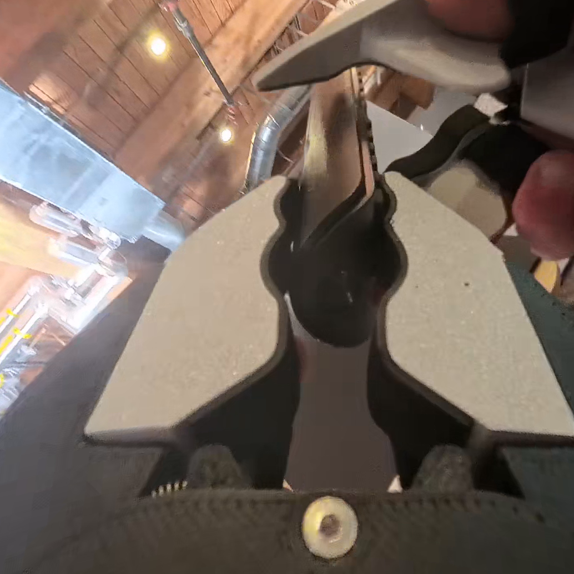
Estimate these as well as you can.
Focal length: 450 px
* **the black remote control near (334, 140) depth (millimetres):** 125
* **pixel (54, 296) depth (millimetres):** 2941
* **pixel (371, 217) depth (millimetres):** 111
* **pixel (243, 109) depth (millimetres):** 4258
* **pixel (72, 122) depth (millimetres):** 2925
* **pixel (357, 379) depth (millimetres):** 422
